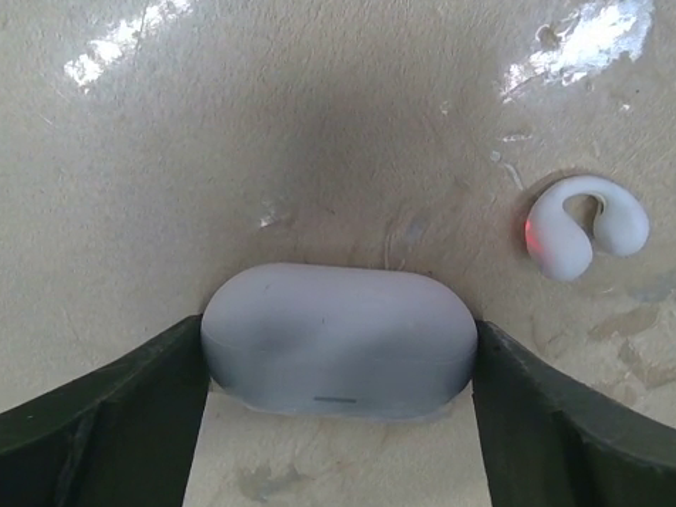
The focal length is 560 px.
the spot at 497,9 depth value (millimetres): 112
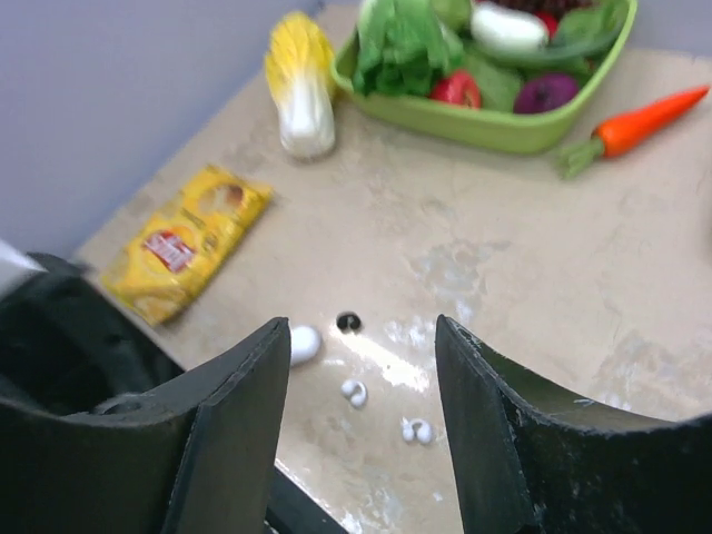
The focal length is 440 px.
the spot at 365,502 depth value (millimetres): 398
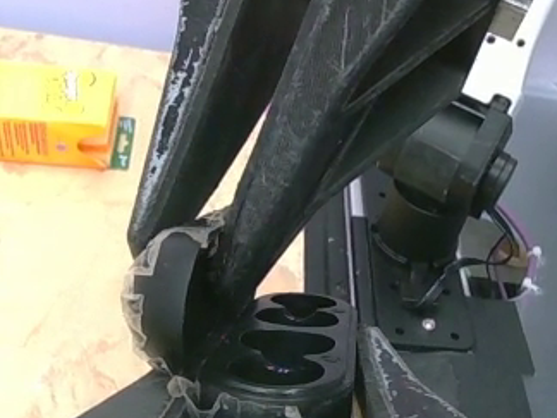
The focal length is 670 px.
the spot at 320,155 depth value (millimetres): 111
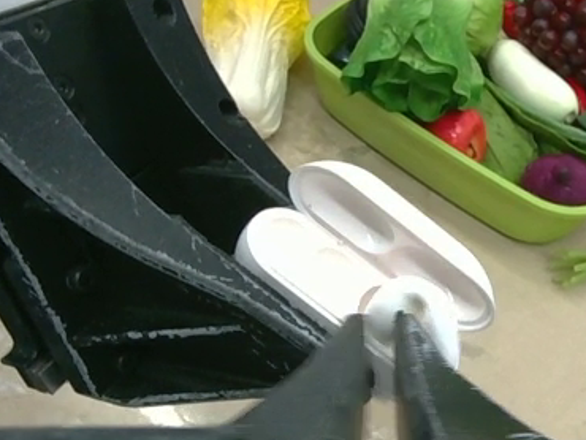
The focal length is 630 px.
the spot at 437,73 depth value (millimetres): 515
